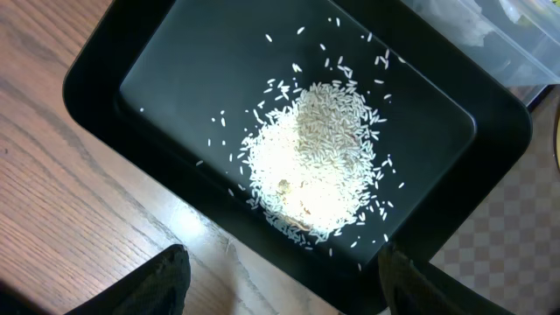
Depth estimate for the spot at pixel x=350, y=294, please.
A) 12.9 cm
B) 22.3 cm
B)
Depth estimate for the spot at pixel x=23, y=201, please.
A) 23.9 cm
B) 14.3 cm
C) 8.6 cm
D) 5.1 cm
A)
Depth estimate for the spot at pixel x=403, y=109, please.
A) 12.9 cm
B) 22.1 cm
B)
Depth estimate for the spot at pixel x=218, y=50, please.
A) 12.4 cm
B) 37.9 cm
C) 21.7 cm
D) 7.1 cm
C)
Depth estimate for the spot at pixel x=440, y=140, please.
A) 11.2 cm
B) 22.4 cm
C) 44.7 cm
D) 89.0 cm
B)
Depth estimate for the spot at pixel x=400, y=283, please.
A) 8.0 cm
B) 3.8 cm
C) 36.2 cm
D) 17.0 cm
A)
